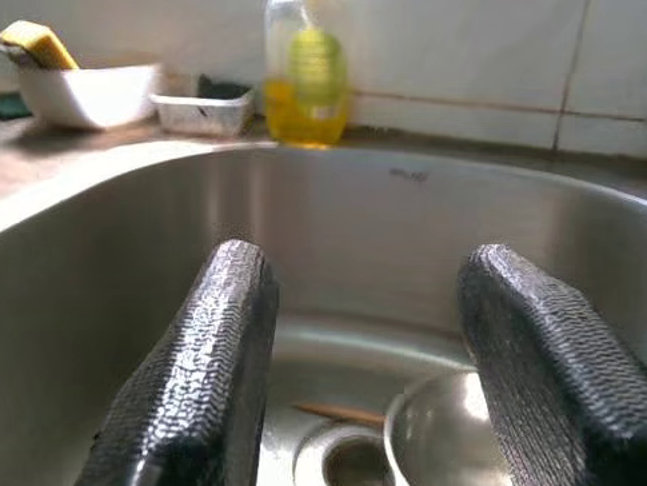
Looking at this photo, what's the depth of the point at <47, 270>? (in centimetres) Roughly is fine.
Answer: 35
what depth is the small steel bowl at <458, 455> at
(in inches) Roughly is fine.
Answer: 16
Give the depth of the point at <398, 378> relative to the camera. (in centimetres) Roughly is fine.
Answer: 50
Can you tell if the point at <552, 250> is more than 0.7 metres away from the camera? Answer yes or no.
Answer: no
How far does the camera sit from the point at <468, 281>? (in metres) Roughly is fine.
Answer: 0.10
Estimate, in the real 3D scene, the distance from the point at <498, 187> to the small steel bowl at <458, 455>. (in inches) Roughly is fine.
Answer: 8
